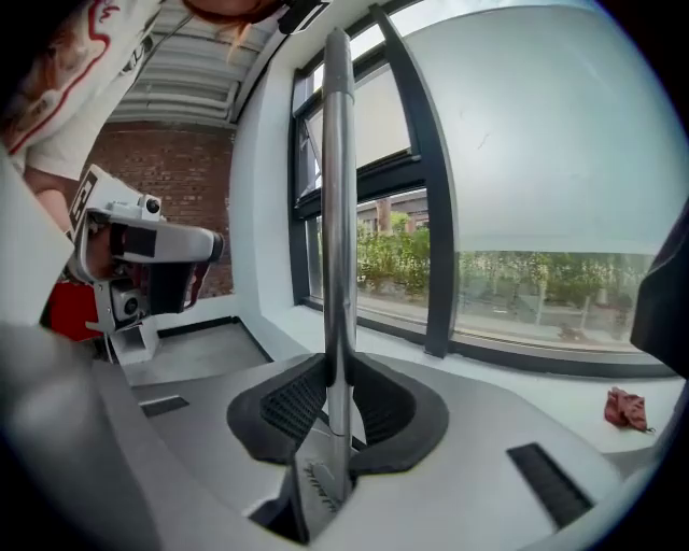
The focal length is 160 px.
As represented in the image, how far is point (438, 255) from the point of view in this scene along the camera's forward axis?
47.0cm

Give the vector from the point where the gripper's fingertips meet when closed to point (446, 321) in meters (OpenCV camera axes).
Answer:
(0.339, 0.120, 0.360)

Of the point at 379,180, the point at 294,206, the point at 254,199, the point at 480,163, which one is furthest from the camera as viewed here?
the point at 294,206

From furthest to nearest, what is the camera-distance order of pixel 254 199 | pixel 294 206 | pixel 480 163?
1. pixel 294 206
2. pixel 254 199
3. pixel 480 163

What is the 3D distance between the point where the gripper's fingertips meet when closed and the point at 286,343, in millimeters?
768

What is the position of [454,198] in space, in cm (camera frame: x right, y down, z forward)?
(37.4, -23.8, 46.5)

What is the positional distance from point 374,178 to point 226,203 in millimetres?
1851

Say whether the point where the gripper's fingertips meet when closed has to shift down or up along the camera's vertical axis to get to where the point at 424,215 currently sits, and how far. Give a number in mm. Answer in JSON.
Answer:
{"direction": "up", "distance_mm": 258}

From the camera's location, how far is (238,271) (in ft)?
4.552

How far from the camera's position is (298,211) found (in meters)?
1.055

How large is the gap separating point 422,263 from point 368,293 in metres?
0.329

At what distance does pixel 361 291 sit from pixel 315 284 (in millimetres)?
425

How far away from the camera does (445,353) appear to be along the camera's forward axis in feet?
1.512

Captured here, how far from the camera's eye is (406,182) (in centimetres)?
54.2

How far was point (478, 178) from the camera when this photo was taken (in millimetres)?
420

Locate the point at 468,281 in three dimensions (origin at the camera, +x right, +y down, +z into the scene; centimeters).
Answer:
(43.8, 4.6, 49.1)

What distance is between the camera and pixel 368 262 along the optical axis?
0.814 m

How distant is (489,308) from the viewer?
1.459ft

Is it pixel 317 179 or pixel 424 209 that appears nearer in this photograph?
pixel 424 209

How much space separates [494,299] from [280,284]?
1.143 meters

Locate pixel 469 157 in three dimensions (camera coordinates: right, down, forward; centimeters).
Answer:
(44.4, -39.4, 42.2)

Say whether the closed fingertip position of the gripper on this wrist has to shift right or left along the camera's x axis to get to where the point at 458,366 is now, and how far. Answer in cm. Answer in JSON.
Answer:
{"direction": "right", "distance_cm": 36.2}

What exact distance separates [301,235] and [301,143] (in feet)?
2.345

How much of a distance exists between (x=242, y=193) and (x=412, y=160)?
1.241m

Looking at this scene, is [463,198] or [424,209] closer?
[463,198]

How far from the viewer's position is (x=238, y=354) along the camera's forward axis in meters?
1.125

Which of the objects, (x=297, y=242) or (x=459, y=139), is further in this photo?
(x=297, y=242)
